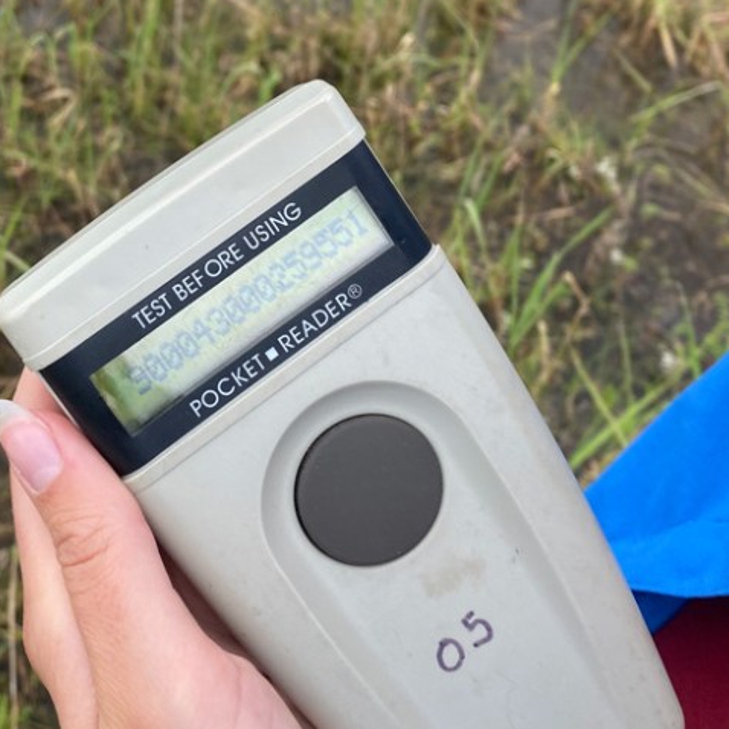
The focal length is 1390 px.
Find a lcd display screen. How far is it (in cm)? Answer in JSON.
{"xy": [241, 311], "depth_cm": 28.0}
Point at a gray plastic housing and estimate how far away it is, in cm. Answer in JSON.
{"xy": [426, 629], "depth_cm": 28.7}
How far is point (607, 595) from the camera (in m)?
0.295
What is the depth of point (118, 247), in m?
0.271
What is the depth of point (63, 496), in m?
0.270
